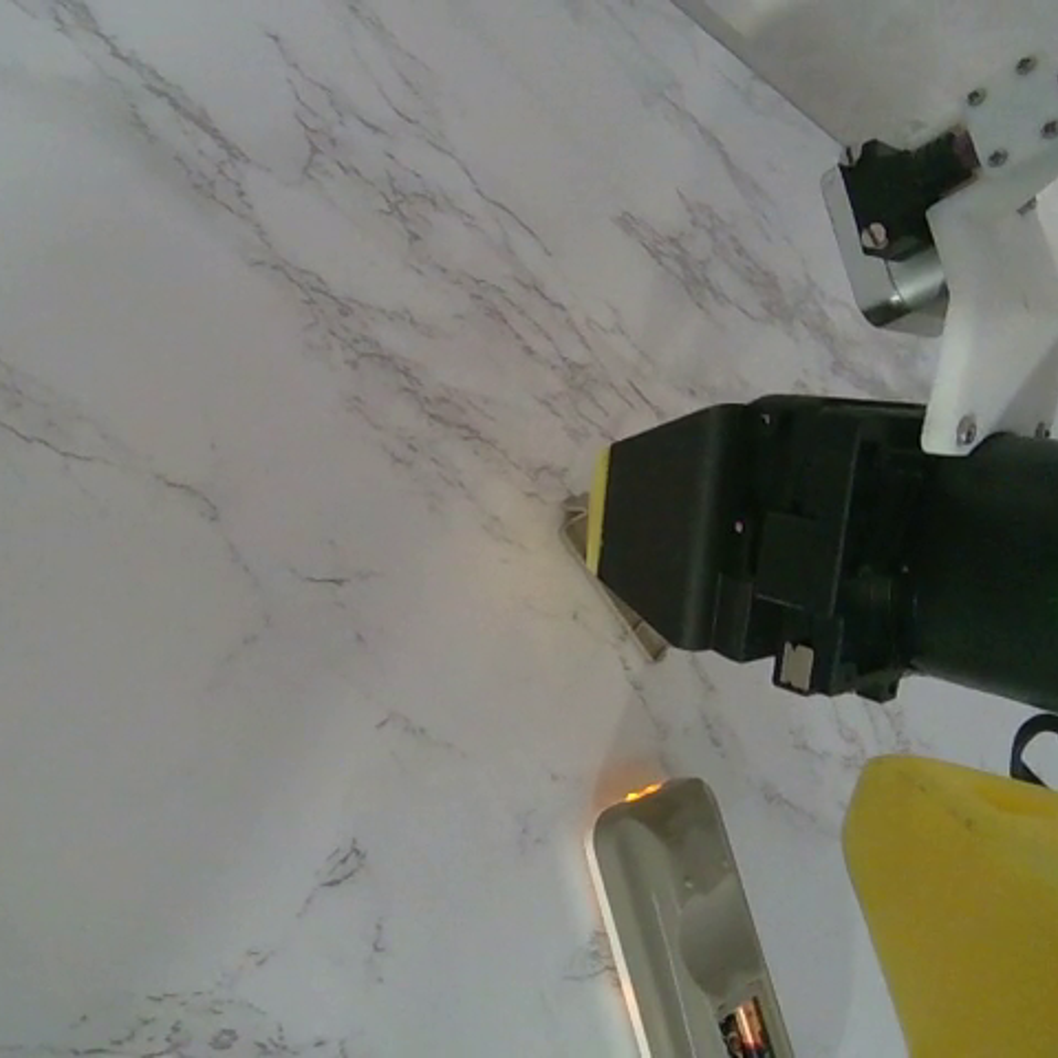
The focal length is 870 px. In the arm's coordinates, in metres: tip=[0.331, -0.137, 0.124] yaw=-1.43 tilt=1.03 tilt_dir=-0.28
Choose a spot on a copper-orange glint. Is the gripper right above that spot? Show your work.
Copper-orange glint: at (735, 1026)
Where the gripper would land: (118, 826)
Error right in the picture ≈ 0.166 m
Error up in the picture ≈ -0.047 m
Picture right, in the arm's axes = (cos(yaw), sin(yaw)) = (cos(-1.43), sin(-1.43)) = (0.140, -0.990)
Picture up, in the arm's axes = (-sin(yaw), cos(yaw)) = (0.990, 0.140)
Move = error right * picture right + error up * picture up = 0.166 * (0.140, -0.990) + (-0.047) * (0.990, 0.140) = (-0.023, -0.171) m
Target = tip + move = (0.331, -0.137) + (-0.023, -0.171) = (0.308, -0.308) m
Length of the move = sqrt((-0.023)^2 + (-0.171)^2) = 0.173 m
Lined up (within 0.02 m)? 0.173 >= 0.02, so no
